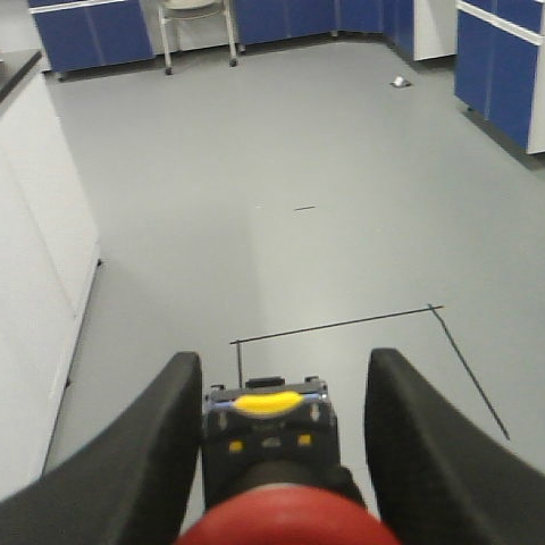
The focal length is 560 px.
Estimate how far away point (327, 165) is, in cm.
260.3
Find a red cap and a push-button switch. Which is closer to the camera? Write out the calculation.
Red cap: at (284, 525), depth ≈ 8.0 cm
Push-button switch: at (270, 438), depth ≈ 10.7 cm
Comparison: 8.0 < 10.7
Closer: red cap
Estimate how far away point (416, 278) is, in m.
1.811
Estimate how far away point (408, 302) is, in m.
1.716
